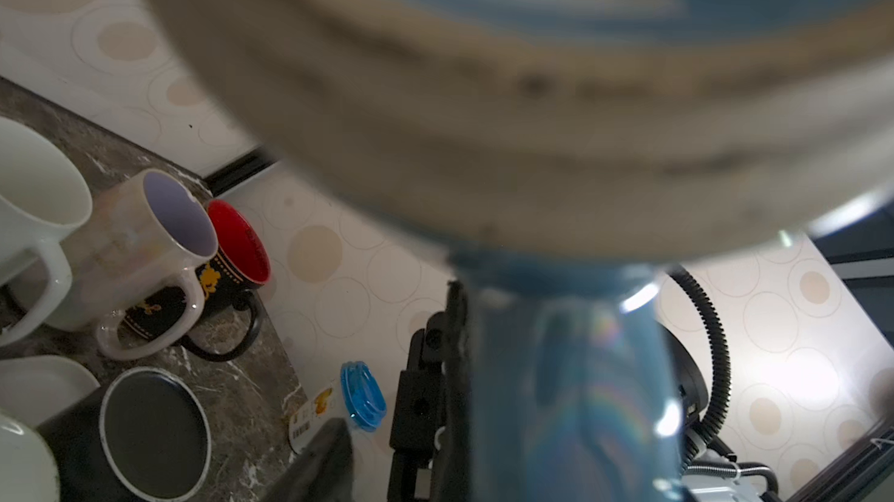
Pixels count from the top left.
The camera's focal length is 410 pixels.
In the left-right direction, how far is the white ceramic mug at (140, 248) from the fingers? 25.6 cm left
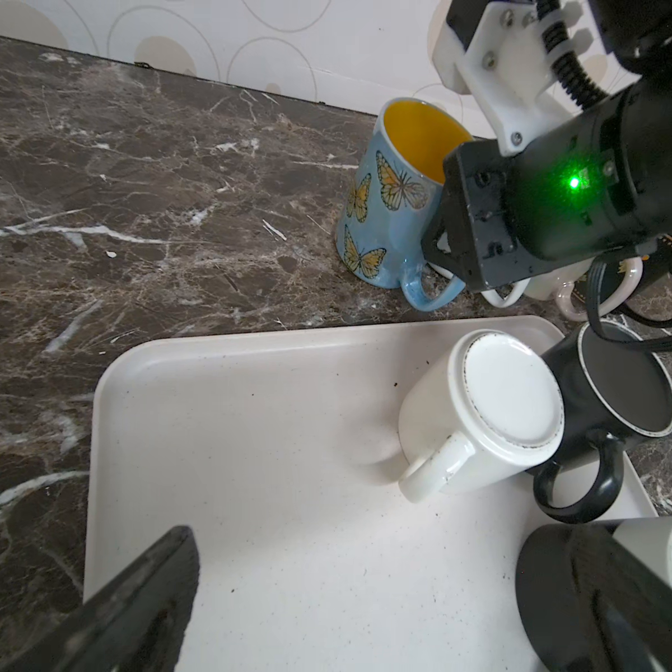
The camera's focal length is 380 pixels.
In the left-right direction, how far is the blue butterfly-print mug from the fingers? 0.8 cm right
